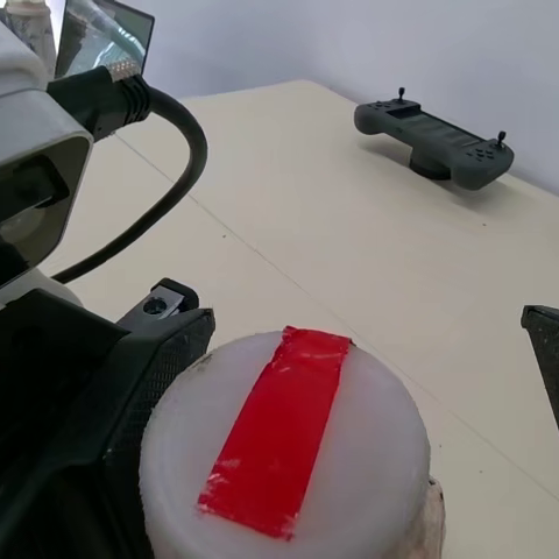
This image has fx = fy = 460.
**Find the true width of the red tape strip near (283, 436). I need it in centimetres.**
1.2cm

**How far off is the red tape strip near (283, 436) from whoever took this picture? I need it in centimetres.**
6.3cm

